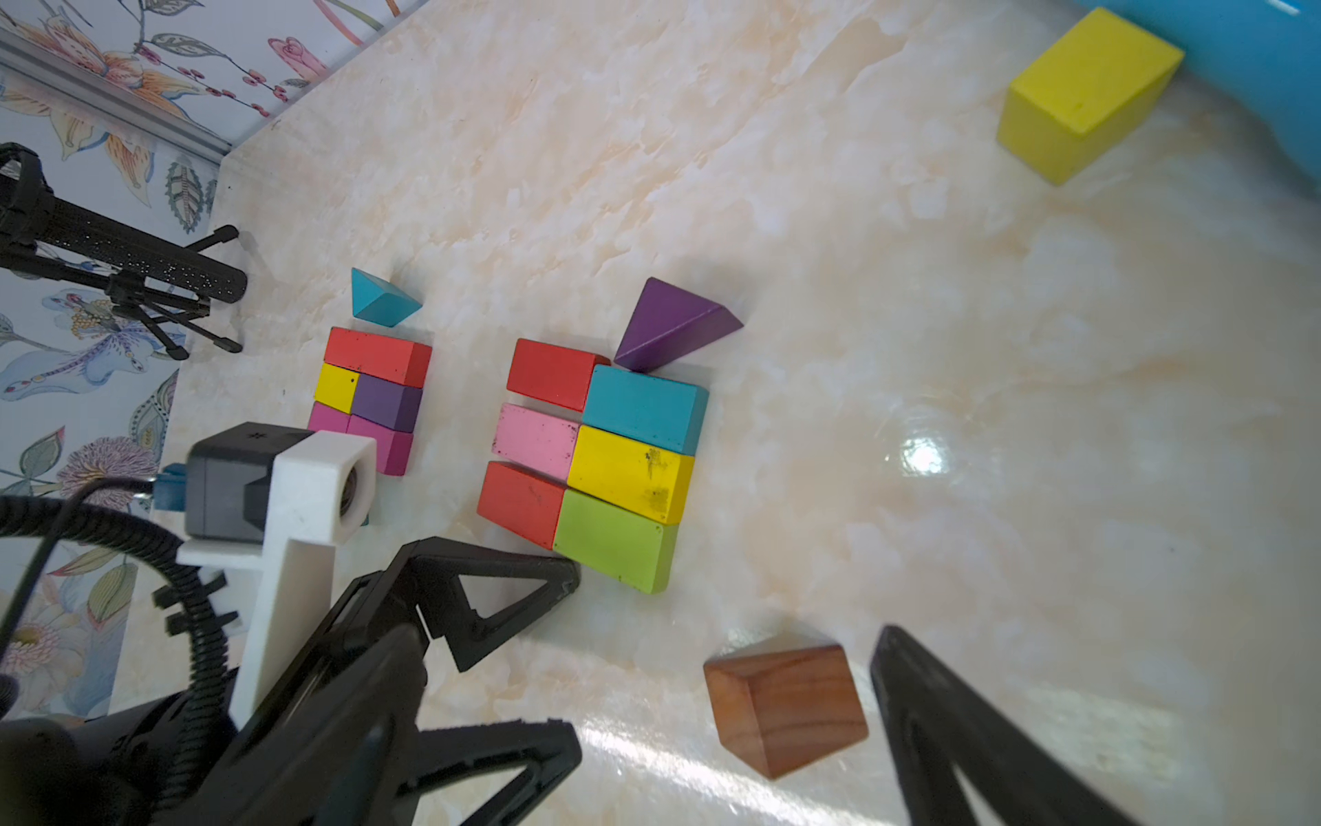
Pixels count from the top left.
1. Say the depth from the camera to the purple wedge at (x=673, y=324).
approximately 20.4 centimeters
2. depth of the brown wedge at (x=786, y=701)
approximately 16.5 centimeters
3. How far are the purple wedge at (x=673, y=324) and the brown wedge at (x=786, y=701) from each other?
approximately 14.2 centimeters
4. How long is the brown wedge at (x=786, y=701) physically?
approximately 5.7 centimeters
